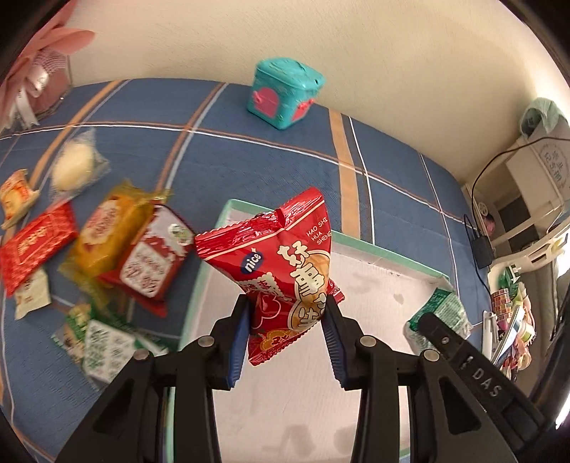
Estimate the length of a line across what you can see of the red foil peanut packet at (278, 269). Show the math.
True size ≈ 6.4 cm
Edges: (256, 215), (305, 332)
Size in the image = √((305 - 256)² + (332 - 215)²) = 127 px
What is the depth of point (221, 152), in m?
0.226
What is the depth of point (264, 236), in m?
0.097
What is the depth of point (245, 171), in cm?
22.6
